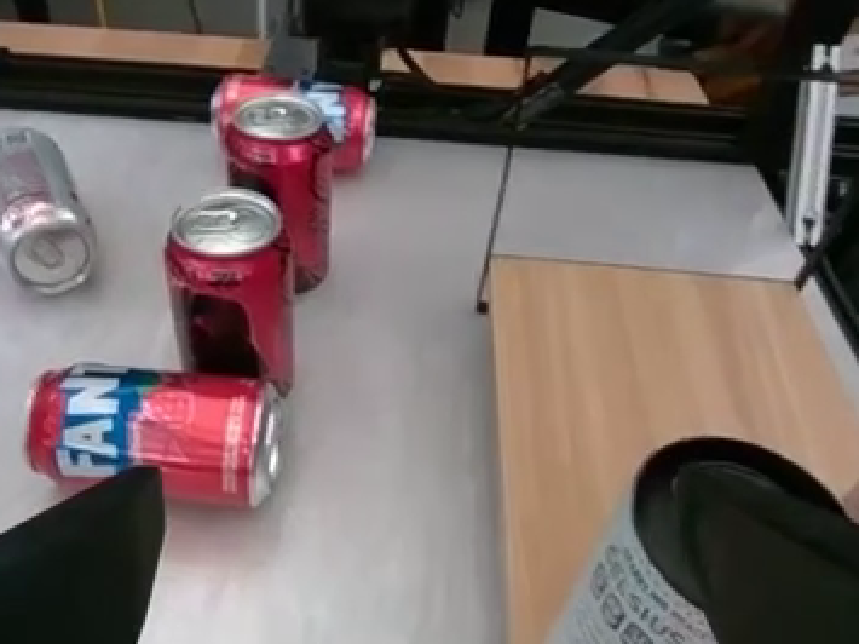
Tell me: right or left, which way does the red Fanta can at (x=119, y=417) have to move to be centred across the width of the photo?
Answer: Right
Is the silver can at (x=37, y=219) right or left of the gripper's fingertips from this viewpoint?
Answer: Left
